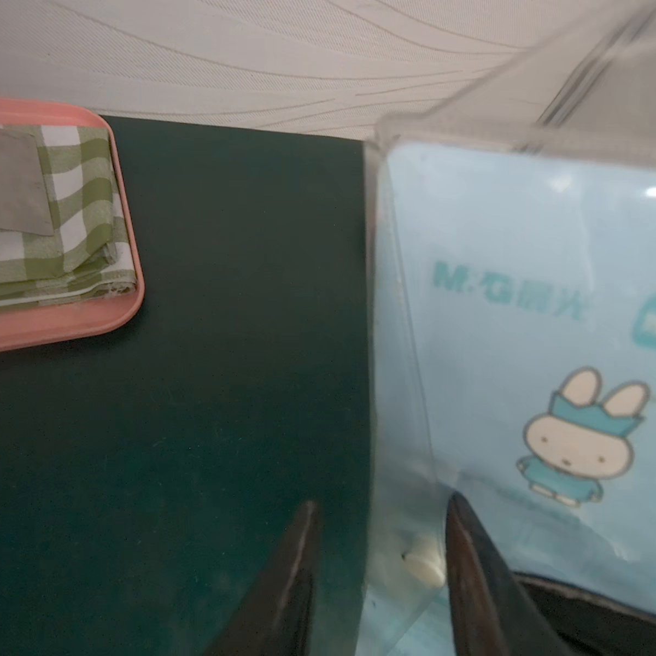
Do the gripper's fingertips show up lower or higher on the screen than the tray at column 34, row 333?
Lower.
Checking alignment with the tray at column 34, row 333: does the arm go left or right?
left
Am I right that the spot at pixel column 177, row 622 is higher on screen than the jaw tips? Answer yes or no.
No.
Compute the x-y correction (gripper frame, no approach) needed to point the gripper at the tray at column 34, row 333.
22.9 centimetres to the left; 3.1 centimetres down.
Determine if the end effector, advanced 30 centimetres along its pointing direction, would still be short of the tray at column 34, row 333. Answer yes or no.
No.
